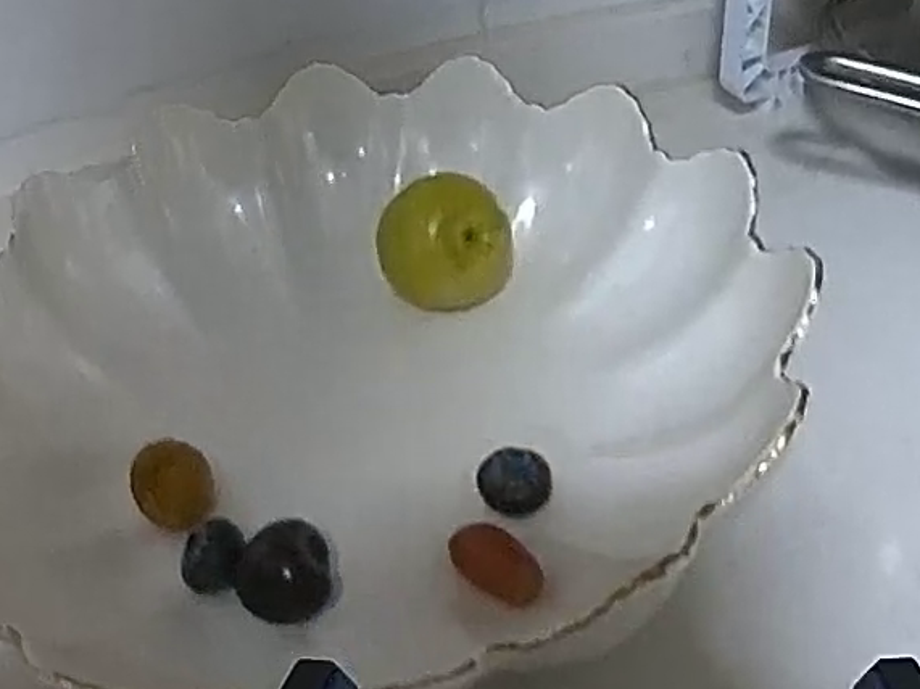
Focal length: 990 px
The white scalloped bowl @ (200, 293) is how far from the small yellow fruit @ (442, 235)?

I'd say 0.100 m.

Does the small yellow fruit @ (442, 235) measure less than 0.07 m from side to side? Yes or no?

yes

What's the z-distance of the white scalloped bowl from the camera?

It's roughly 0.354 m from the lens.

